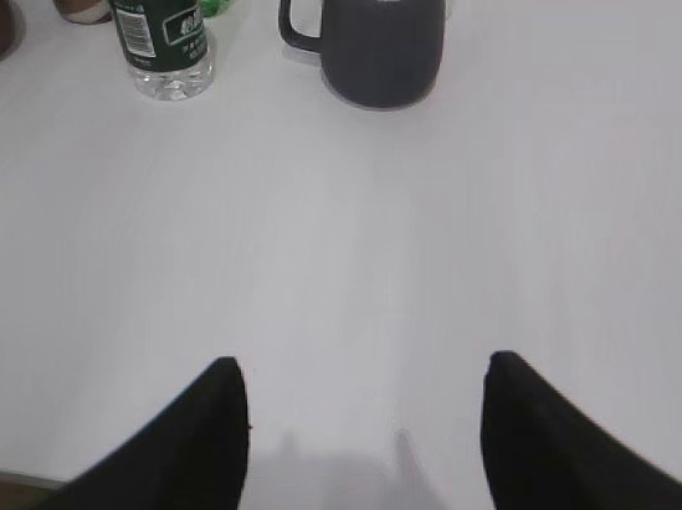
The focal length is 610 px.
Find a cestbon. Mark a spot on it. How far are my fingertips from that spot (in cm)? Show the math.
Where the fingertips would meet: at (369, 403), depth ≈ 12.1 cm
Cestbon: at (165, 47), depth ≈ 40.0 cm
Forward = object depth - fingertip depth = 40.0 - 12.1 = 27.9 cm
Right of the fingertips ≈ -13.6 cm
Down from the fingertips ≈ -17.4 cm
Distance = sqrt(forward^2 + right^2 + down^2) = sqrt(27.9^2 + (-13.6)^2 + (-17.4)^2) = 35.6 cm
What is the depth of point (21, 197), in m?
0.375
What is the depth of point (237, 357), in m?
0.316
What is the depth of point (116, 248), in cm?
35.5
